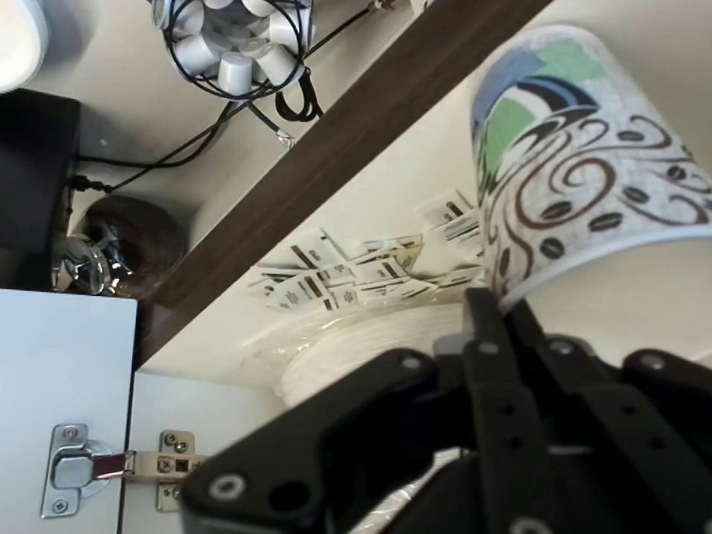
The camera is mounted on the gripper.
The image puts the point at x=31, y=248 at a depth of 82.8 cm.
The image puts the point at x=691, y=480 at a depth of 7.5 cm.
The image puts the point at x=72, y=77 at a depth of 95.5 cm.
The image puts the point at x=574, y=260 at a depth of 13.4 cm.
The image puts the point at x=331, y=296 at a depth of 35.6 cm.
